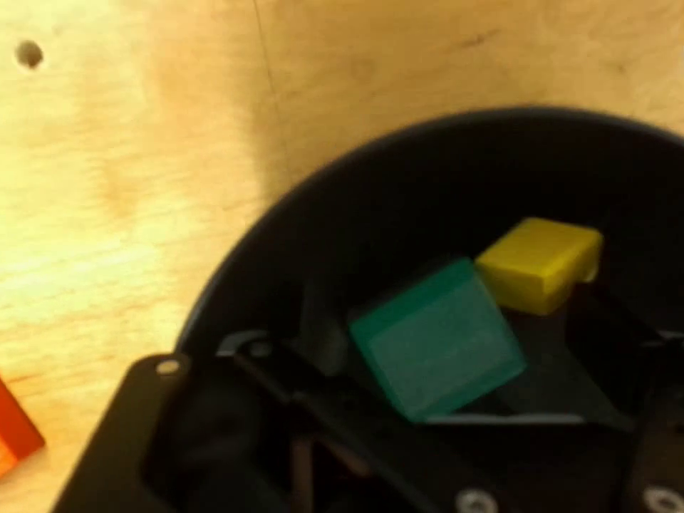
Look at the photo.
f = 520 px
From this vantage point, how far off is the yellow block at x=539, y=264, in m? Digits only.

0.14

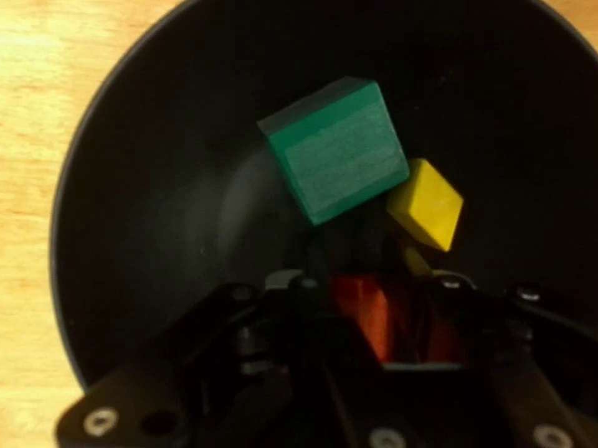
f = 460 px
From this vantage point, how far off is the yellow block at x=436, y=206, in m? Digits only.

0.17

